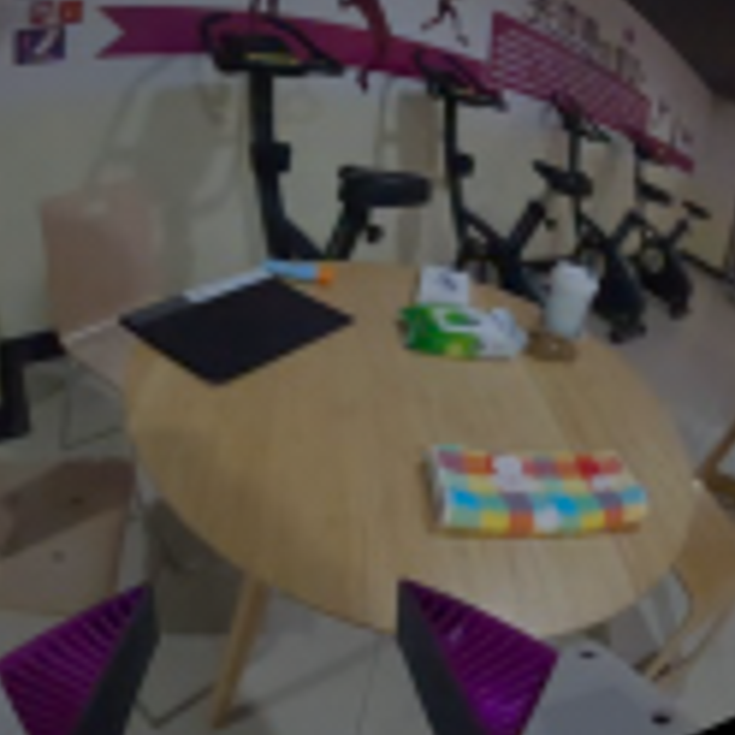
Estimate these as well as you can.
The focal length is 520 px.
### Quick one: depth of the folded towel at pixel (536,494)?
0.57 m

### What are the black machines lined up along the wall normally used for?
Indoor cycling exercise

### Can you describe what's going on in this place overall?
A round wooden table holds a few items, including a bright checkered cloth, a dark flat square, a green and white packet and a pale cup-like container. Behind it, black stationary bikes stand along a pale wall with magenta decorations. Two purple ribbed gripper fingers reach in from the bottom of the view.

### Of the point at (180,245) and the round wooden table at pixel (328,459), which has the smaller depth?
the round wooden table at pixel (328,459)

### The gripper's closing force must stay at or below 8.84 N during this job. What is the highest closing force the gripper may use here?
The gripper may use at most 8.84 N.

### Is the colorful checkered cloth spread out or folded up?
Folded up

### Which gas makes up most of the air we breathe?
Nitrogen

